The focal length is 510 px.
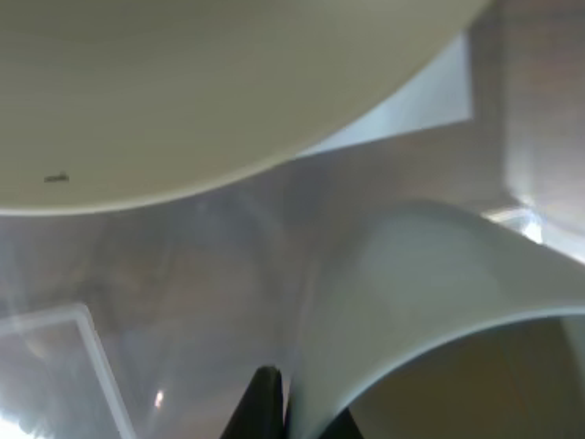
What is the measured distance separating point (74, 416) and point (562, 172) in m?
0.214

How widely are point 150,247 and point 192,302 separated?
27 mm

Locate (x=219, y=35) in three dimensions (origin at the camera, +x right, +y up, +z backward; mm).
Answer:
(-17, 44, -120)

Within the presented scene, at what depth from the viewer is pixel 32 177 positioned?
0.311ft

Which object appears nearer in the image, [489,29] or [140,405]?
[489,29]

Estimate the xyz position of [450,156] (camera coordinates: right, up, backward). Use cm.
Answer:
(5.8, 2.3, -18.5)

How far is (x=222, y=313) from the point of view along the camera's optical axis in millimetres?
197

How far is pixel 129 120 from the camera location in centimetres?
10.5

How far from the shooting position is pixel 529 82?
17.9 centimetres

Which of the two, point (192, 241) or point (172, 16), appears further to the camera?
point (192, 241)

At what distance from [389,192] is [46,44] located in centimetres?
11.9

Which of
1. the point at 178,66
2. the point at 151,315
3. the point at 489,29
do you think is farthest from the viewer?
the point at 151,315

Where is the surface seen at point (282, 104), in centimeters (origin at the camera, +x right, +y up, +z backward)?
(-0.2, 2.3, -10.3)

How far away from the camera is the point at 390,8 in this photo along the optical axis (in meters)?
0.105

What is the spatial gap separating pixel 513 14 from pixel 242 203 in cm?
11.3

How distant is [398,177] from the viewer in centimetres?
18.6

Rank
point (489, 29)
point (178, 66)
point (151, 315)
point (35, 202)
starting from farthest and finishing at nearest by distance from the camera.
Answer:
point (151, 315) → point (489, 29) → point (178, 66) → point (35, 202)

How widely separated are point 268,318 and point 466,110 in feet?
0.349

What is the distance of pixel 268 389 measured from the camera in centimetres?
8.2

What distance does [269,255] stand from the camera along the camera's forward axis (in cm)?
19.1

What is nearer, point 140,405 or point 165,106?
point 165,106

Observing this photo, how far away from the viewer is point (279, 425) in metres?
0.073

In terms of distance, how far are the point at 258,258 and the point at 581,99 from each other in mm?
132
